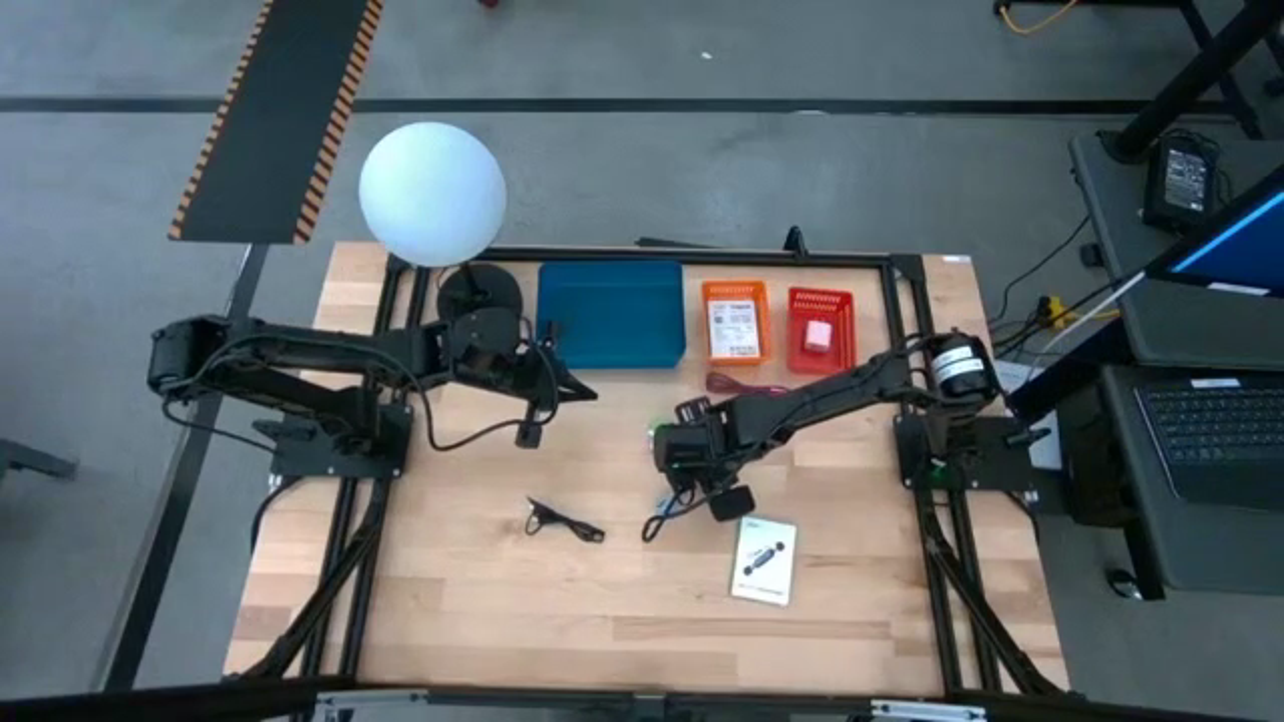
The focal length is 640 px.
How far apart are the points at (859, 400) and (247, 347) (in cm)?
67.3
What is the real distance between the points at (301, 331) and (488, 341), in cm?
21.0
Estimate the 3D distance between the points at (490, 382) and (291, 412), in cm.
27.1
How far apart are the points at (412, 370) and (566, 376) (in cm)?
20.5
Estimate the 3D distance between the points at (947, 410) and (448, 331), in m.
0.596
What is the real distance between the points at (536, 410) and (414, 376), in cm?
16.8
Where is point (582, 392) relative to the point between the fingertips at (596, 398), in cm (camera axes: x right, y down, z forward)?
-1.9, -0.9, -0.8
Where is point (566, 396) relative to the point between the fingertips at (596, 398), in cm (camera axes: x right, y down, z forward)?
-3.9, -0.5, -3.4
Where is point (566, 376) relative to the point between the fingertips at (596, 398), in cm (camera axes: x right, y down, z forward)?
-3.9, -3.2, -3.5
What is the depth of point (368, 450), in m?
0.960
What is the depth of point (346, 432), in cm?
90.4
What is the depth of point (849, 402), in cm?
71.7
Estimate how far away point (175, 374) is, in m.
0.690
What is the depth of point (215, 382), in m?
0.703
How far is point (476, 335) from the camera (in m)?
0.755
